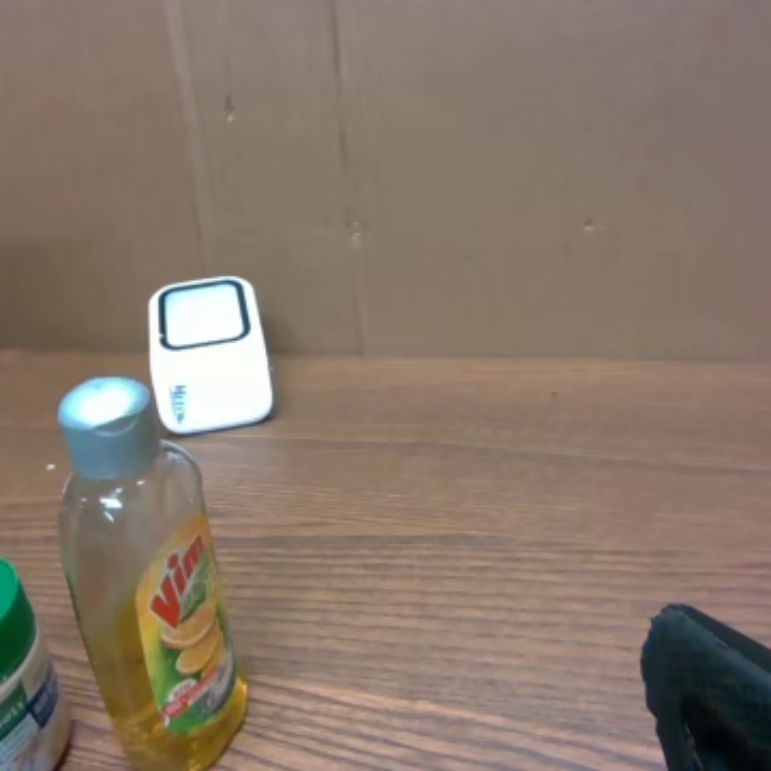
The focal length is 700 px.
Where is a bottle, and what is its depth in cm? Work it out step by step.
Location: (140, 566)
Opposite edges: (71, 591), (215, 559)
Size in the image = √((215 - 71)² + (591 - 559)²) = 148 px
True size ≈ 5.2 cm
Distance from the camera = focal length × true size / size in the image = 700 × 5.2 / 148 = 24.6 cm
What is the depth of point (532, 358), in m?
0.61
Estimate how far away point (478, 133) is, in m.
0.55
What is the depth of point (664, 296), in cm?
56.3
